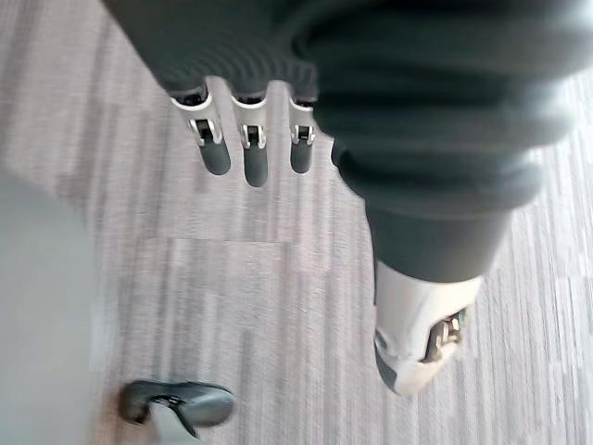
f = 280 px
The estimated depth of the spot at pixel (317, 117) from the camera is 60 millimetres.
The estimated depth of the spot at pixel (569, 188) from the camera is 994 millimetres.
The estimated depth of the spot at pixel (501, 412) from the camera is 828 millimetres.
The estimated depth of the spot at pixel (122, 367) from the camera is 517 millimetres.
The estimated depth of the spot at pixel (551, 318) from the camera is 920 millimetres.
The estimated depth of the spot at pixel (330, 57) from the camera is 52 millimetres.
